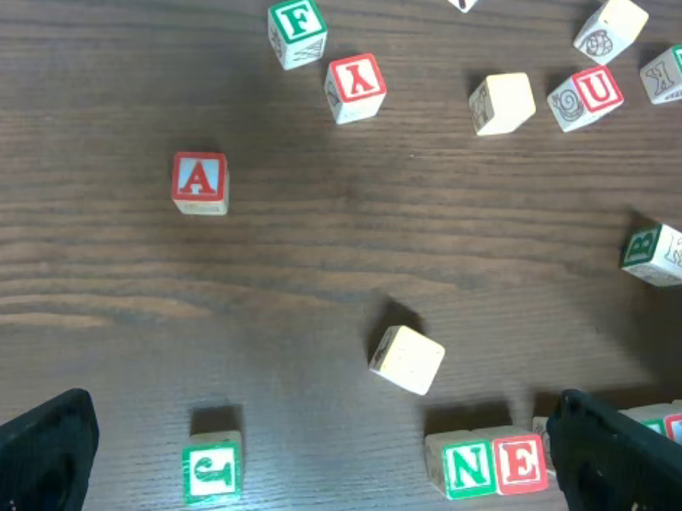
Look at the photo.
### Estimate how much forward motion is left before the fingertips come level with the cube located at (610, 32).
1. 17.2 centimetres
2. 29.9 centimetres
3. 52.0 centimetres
2. 29.9 centimetres

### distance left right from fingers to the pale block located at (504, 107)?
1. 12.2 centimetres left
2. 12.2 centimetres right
2. 12.2 centimetres right

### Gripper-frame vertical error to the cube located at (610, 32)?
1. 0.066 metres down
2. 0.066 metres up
2. 0.066 metres up

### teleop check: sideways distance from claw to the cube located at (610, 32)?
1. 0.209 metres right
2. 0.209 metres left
1. 0.209 metres right

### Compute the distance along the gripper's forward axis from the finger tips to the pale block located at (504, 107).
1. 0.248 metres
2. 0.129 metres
1. 0.248 metres

